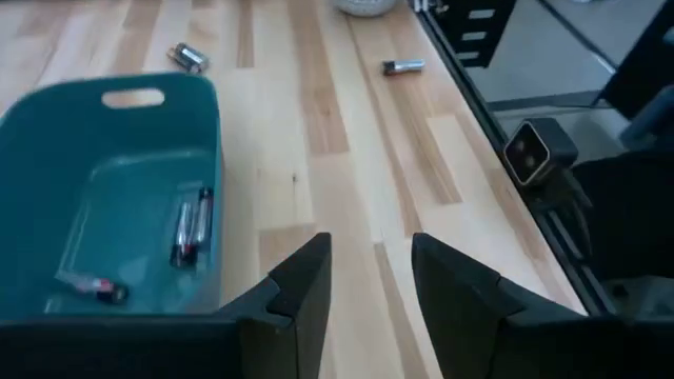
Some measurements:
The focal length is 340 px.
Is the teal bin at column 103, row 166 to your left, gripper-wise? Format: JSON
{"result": true}

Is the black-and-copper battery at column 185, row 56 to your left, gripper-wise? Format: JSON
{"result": true}

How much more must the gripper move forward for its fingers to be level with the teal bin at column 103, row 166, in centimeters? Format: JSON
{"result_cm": 19.9}

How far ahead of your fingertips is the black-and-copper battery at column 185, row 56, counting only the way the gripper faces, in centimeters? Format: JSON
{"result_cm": 33.3}

